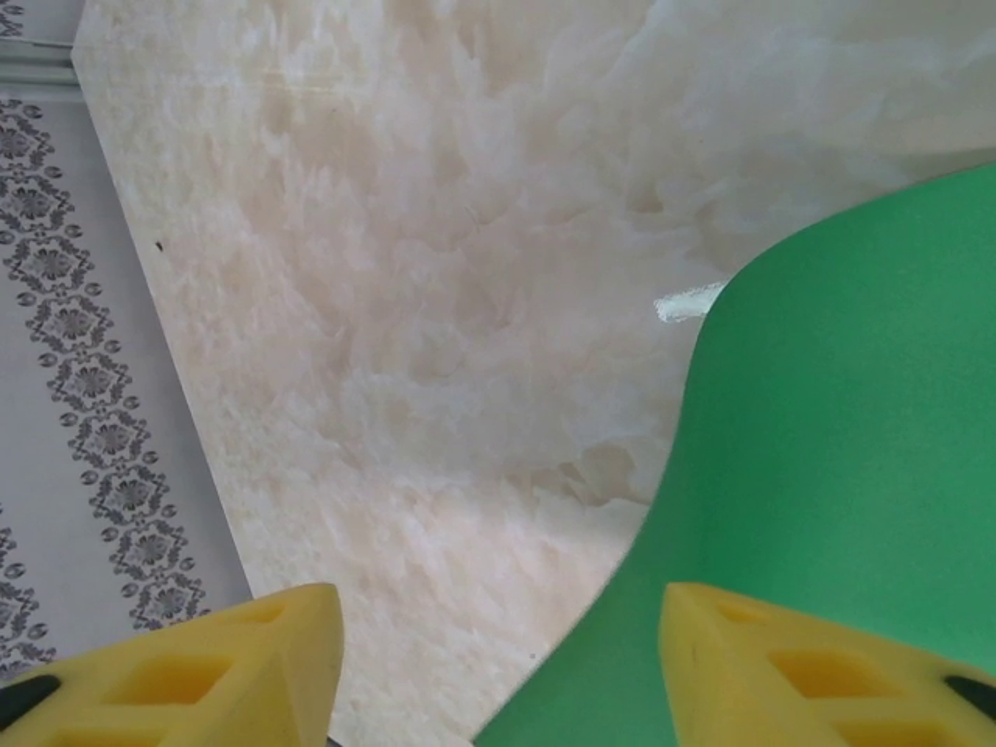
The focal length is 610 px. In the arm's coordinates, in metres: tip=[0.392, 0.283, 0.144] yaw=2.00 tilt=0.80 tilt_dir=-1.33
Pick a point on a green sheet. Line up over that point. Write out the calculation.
Green sheet: pixel (828, 489)
Where the gripper would land: (800, 409)
Error right in the picture: about 0.011 m
Error up in the picture: about -0.022 m
Picture right, in the arm's axes = (cos(yaw), sin(yaw)) = (cos(2.00), sin(2.00)) = (-0.416, 0.909)
Picture up, in the arm's axes = (-sin(yaw), cos(yaw)) = (-0.909, -0.416)
Move = error right * picture right + error up * picture up = 0.011 * (-0.416, 0.909) + (-0.022) * (-0.909, -0.416) = (0.015, 0.019) m
New position = tip + move = (0.392, 0.283) + (0.015, 0.019) = (0.407, 0.302) m
Distance to move = sqrt(0.015^2 + 0.019^2) = 0.024 m
Already lined up (within 0.02 m)? 0.024 >= 0.02, so no
